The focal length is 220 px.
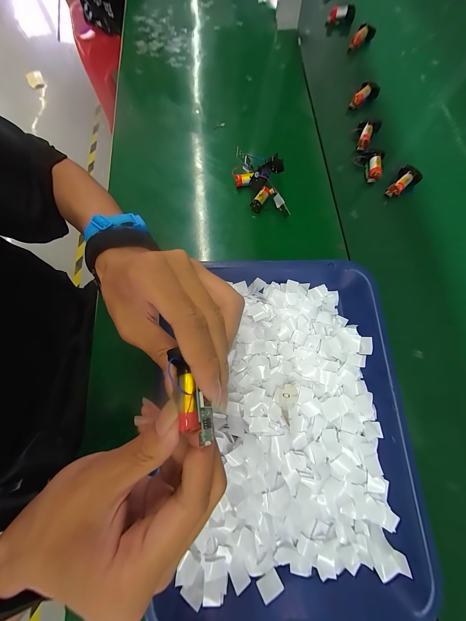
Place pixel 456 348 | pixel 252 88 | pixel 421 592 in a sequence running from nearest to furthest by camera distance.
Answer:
pixel 421 592 < pixel 252 88 < pixel 456 348

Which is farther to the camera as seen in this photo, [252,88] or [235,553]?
[252,88]

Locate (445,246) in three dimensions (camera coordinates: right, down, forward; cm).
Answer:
(51.9, -15.7, 52.8)

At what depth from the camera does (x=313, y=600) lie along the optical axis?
18.8 centimetres

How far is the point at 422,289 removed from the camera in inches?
23.32

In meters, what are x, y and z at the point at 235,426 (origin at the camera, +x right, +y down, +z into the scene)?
(0.003, 0.125, 0.231)

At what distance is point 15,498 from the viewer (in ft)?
0.47

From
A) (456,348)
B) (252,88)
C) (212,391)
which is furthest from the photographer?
(456,348)

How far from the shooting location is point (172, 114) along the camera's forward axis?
36.5 cm

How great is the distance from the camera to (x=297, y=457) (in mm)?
218

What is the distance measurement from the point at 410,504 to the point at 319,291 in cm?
22.5

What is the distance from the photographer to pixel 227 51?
0.49 metres

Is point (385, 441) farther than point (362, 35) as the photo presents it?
No

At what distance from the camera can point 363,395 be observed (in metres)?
0.24

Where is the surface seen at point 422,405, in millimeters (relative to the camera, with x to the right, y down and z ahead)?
(565, 284, 644)

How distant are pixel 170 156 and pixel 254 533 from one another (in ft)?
1.62

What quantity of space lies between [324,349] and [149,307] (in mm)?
199

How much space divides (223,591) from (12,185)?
43.1 cm

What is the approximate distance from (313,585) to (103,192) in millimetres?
469

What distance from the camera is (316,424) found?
230mm

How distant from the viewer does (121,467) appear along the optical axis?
0.365 ft

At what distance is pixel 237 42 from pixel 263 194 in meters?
0.42

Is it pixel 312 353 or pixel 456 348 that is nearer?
pixel 312 353
